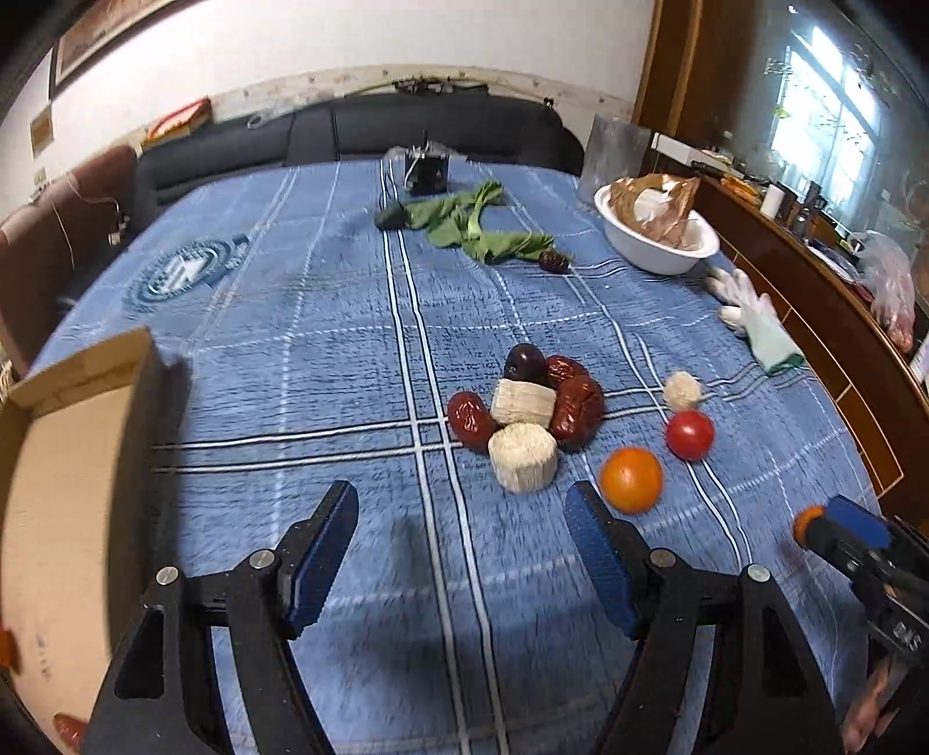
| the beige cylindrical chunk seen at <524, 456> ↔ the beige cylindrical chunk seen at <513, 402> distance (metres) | 0.031 |
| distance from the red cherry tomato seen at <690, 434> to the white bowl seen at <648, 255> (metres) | 0.215 |
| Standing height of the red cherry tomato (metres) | 0.024 |
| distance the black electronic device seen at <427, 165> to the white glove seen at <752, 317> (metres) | 0.411 |
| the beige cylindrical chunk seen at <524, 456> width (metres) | 0.030 |
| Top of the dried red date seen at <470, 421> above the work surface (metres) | 0.017 |
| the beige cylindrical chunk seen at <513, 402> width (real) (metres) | 0.021 |
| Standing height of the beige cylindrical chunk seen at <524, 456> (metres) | 0.021 |
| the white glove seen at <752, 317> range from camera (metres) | 0.266 |
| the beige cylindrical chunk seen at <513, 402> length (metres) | 0.031 |
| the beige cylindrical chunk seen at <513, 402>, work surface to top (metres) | 0.021 |
